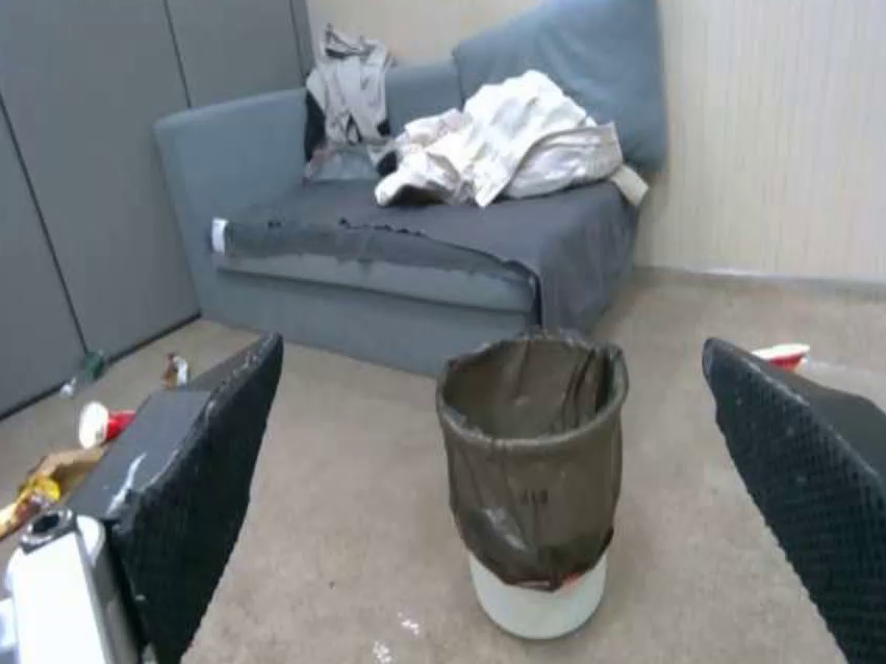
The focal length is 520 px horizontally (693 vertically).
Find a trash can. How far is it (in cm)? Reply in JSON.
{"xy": [530, 403], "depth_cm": 80.2}
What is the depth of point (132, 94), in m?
1.728
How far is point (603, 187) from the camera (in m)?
1.316
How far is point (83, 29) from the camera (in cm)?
159.4
